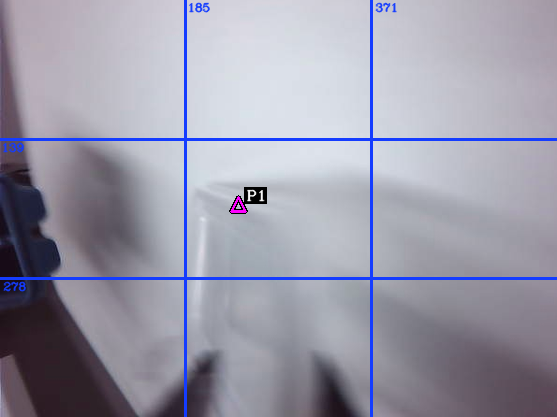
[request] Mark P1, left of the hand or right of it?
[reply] left
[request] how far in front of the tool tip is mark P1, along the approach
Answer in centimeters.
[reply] 9.1
